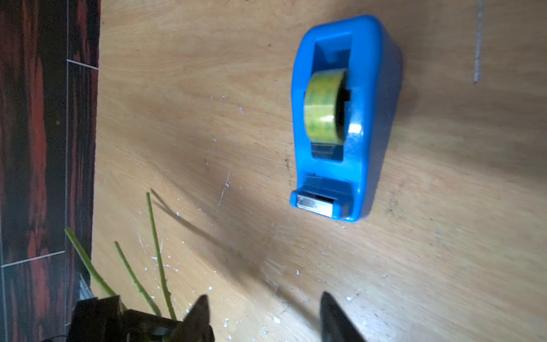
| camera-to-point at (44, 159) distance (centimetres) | 50.1 |
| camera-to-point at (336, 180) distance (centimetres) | 15.1 |
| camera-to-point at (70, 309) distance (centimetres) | 62.1 |
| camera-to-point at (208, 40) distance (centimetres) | 27.0 |
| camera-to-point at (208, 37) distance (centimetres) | 27.0 |
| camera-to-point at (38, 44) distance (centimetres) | 45.7 |
